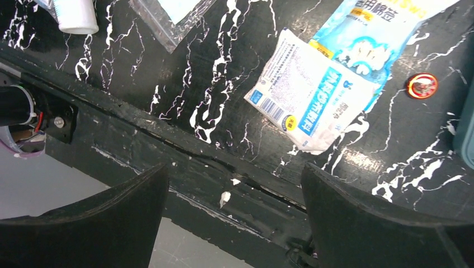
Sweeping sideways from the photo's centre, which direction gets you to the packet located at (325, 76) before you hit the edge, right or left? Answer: right
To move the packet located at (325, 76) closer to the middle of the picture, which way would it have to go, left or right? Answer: left
